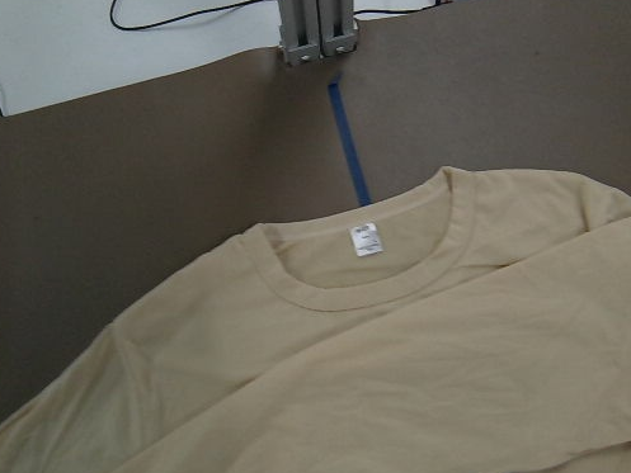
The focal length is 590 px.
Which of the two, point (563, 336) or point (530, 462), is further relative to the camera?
point (563, 336)

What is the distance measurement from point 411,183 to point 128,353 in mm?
265

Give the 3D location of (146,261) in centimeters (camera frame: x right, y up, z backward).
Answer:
(-14.0, -2.1, -48.4)

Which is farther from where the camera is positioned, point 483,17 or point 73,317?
point 483,17

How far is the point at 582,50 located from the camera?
52.3 centimetres

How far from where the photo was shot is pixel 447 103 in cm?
51.5

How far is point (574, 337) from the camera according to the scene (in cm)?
43.4

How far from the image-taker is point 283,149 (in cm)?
51.1

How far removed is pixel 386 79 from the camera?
528 millimetres

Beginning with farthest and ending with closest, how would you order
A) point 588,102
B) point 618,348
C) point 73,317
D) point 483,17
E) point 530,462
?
point 483,17
point 588,102
point 73,317
point 618,348
point 530,462

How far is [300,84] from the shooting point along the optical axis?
53.3cm

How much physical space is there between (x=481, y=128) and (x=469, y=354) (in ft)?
0.636

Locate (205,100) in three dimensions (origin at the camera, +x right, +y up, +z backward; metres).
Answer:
(-0.101, 0.125, -0.536)

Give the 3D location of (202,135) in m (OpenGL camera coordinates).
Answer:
(-0.101, 0.091, -0.522)

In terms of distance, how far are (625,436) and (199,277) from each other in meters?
0.328

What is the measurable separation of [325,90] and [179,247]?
0.192 metres

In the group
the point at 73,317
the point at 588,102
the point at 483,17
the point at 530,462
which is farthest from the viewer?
the point at 483,17

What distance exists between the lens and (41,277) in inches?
19.14

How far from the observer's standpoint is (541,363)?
430 millimetres

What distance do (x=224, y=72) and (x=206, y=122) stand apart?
0.178 ft

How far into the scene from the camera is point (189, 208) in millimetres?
498

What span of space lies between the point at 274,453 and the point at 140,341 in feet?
0.443

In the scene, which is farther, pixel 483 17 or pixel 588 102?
pixel 483 17
